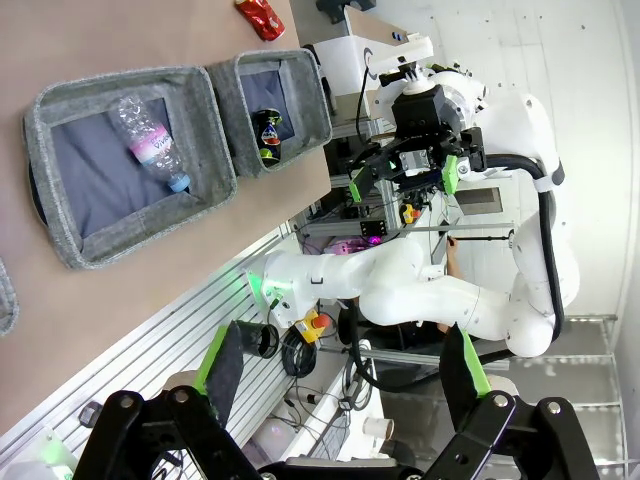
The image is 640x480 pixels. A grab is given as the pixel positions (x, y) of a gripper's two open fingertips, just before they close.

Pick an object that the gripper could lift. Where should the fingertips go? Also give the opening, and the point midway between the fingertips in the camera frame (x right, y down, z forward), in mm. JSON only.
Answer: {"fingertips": [[161, 190], [174, 138]], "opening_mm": 86, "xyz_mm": [-236, -126, 505]}

